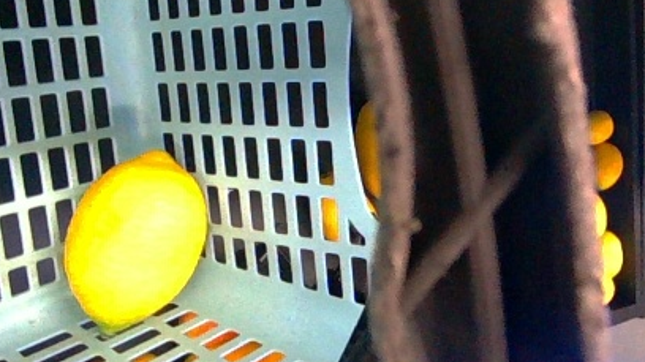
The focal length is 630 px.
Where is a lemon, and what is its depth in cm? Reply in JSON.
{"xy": [138, 236], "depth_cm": 29.5}
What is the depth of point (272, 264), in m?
0.314
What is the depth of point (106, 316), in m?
0.295
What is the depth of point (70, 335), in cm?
30.5
